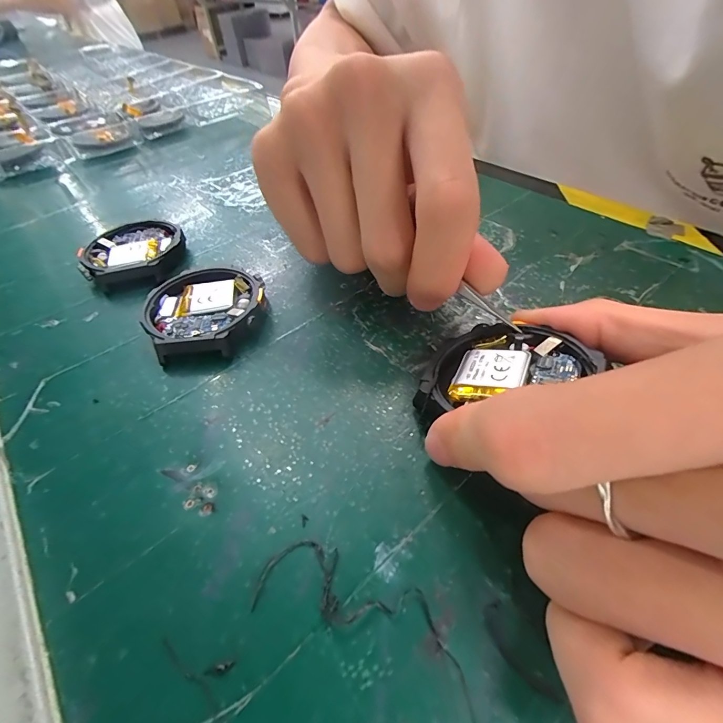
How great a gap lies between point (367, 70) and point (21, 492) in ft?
0.55

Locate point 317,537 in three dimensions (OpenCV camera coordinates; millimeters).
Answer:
(-12, 48, 101)

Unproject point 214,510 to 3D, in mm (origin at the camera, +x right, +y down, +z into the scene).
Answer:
(-42, 43, 107)

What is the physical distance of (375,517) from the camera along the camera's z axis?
0.340 ft

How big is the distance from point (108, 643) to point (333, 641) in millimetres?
53

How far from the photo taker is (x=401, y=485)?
11.0 centimetres

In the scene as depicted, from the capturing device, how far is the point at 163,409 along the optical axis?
5.19 inches

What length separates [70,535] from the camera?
0.341 feet

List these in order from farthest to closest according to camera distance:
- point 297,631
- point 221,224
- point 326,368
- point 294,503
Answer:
point 221,224 > point 326,368 > point 294,503 > point 297,631

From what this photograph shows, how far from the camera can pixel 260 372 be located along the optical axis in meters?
0.14

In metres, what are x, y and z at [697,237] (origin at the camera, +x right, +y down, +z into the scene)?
(0.168, -0.062, 0.186)

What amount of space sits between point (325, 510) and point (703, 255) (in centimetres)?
20.8

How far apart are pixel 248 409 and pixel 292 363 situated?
25 millimetres

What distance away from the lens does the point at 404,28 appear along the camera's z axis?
0.956 feet

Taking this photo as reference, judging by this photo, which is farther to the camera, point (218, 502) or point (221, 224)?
point (221, 224)

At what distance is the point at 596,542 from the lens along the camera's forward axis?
0.231 feet

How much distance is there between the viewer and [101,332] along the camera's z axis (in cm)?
16.1

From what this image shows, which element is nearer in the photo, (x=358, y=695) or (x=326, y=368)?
(x=358, y=695)

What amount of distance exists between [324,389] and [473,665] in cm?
8.6

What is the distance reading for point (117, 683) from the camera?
0.268 ft

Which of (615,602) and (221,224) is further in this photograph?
(221,224)

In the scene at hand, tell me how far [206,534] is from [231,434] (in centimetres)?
3.1

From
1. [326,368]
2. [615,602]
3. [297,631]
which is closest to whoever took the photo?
[615,602]
